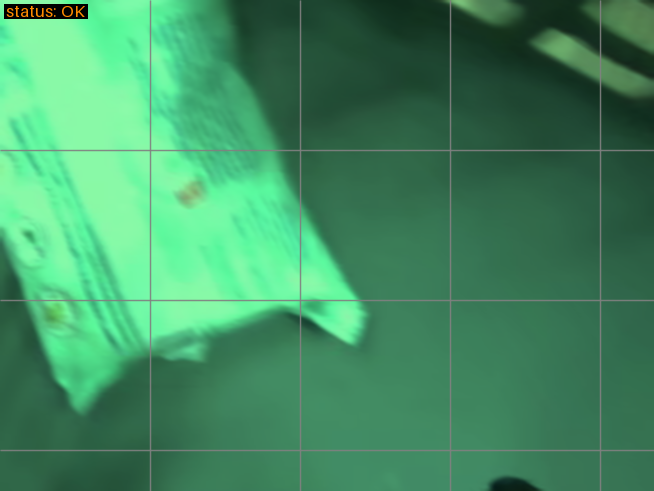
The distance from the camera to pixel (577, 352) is 21.6 cm.
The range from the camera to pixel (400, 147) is 20.5 cm.
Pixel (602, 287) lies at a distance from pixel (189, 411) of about 11.6 cm.
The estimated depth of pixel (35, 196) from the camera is 15.6 cm.
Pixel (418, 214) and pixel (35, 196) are 10.1 cm apart.
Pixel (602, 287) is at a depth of 21.6 cm.
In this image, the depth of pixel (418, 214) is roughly 20.7 cm.
